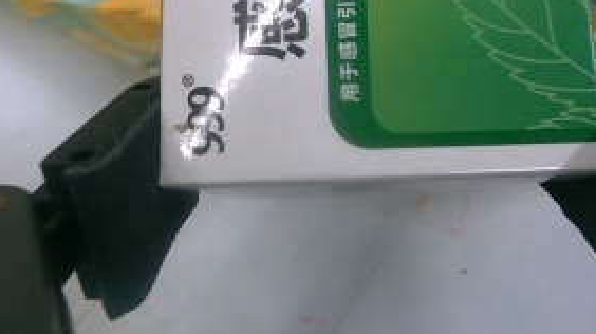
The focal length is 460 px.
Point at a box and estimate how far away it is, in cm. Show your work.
Location: (379, 56)
Edge pixels: (163, 38), (590, 38)
Size in the image = 590 - 163 = 427 px
Actual size ≈ 6.7 cm
Depth = focal length × actual size / size in the image = 460 × 6.7 / 427 = 7.2 cm
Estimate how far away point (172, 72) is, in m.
0.072
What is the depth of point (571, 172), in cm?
6.9
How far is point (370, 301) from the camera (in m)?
0.213
